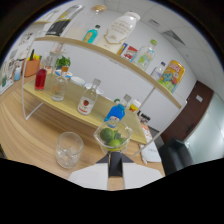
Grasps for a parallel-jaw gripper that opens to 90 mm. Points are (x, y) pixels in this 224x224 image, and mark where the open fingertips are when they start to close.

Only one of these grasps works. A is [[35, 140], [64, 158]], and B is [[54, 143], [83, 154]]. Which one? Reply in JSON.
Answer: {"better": "B", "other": "finger_hits_object"}

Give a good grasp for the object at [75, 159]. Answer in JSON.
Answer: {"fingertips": [[53, 141], [84, 152]]}

